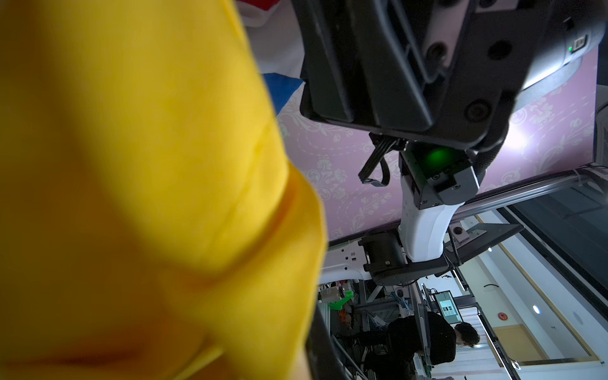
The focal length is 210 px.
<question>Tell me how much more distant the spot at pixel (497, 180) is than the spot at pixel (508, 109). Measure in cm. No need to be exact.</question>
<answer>Looks like 56 centimeters.</answer>
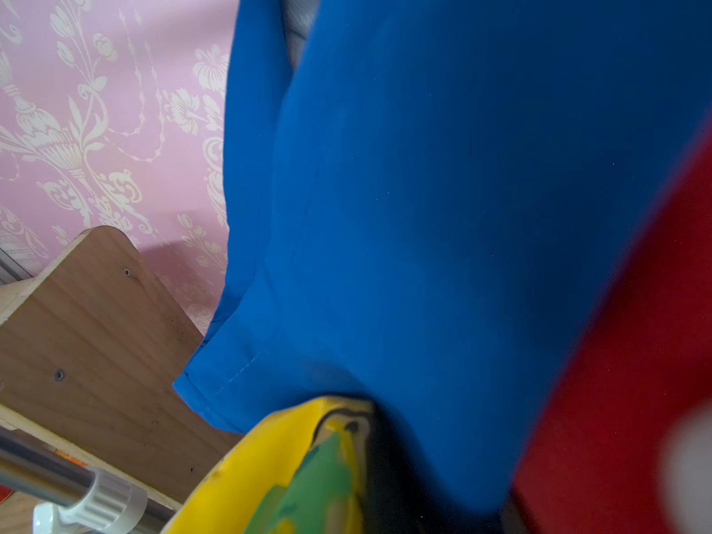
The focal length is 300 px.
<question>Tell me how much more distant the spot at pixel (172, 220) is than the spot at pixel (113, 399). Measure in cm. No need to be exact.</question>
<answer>Looks like 15 centimeters.</answer>
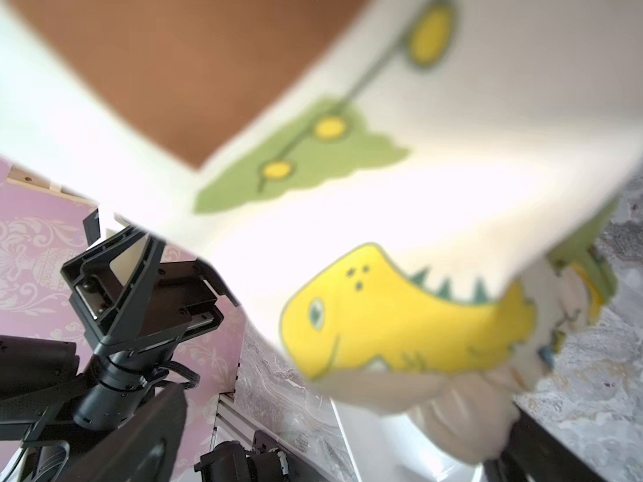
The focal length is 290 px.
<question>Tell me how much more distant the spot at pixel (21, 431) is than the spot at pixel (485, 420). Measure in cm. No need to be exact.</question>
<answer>Looks like 17 centimeters.</answer>
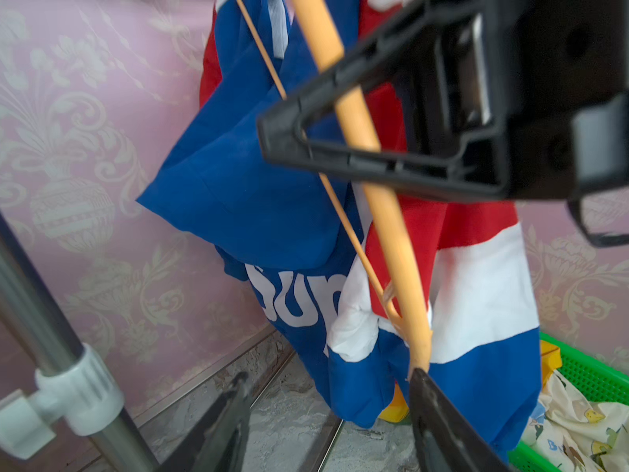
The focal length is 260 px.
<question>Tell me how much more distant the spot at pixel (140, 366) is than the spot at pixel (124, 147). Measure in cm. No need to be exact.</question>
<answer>Looks like 14 centimeters.</answer>
